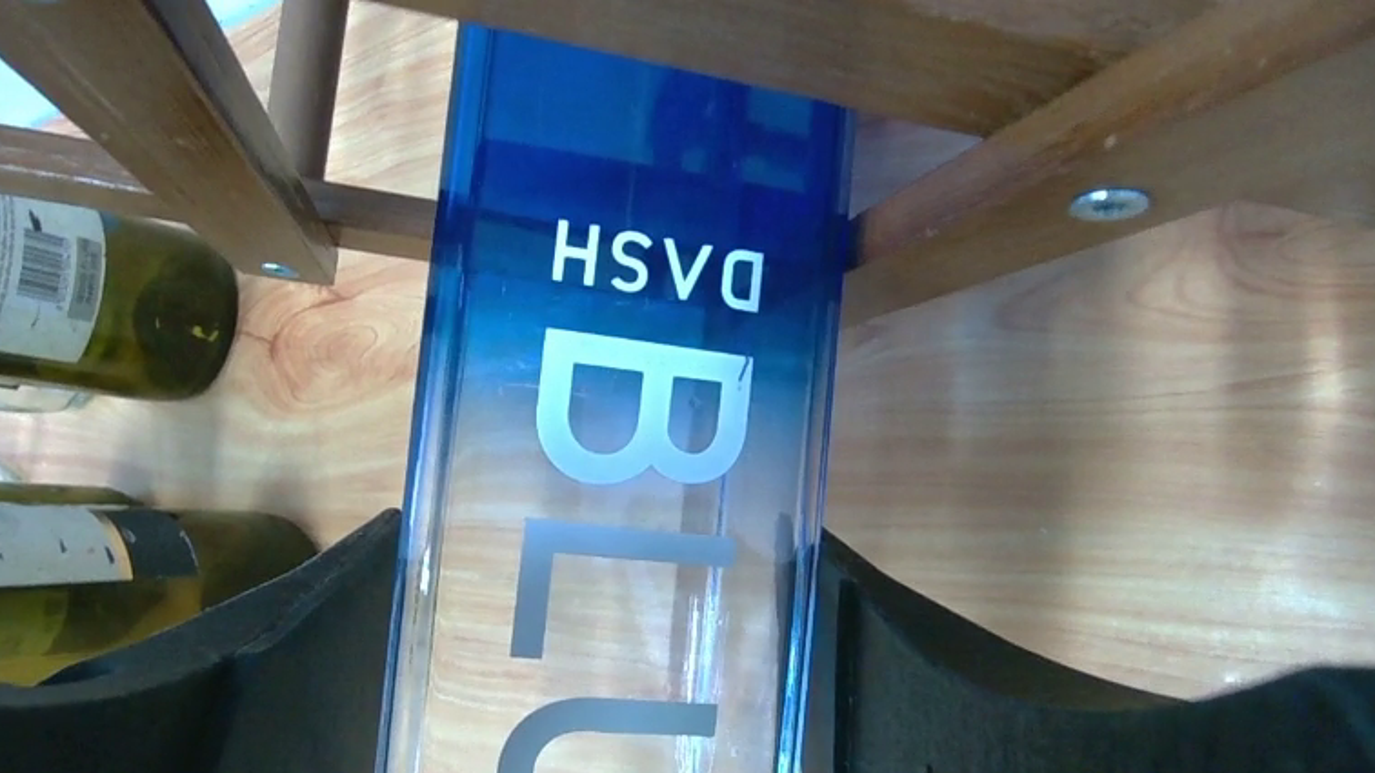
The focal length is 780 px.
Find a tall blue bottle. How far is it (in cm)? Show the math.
Pixel: (624, 399)
Endpoints: (414, 447), (821, 484)
Span in pixels = sqrt((821 - 414)^2 + (484 - 447)^2) = 409 px
Actual span: about 5.7 cm
Depth = focal length * actual span / span in pixels = 780 * 5.7 / 409 = 10.9 cm
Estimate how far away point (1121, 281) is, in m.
0.158
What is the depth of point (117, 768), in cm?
5.7
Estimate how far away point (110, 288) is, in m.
0.283
